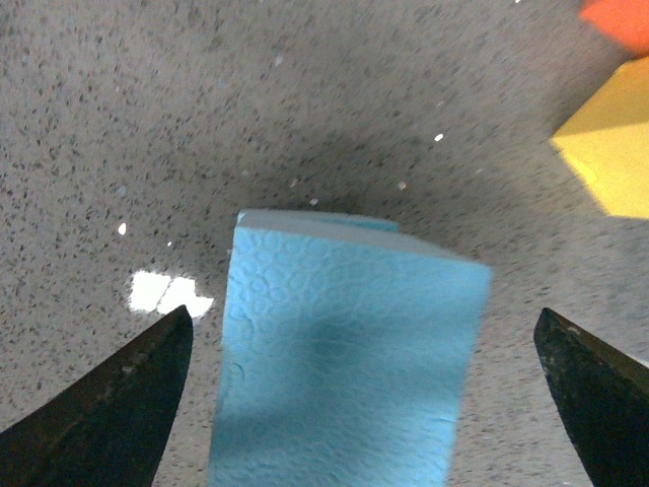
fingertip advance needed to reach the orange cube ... 164 mm
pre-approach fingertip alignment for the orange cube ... 147 mm right, then 66 mm up
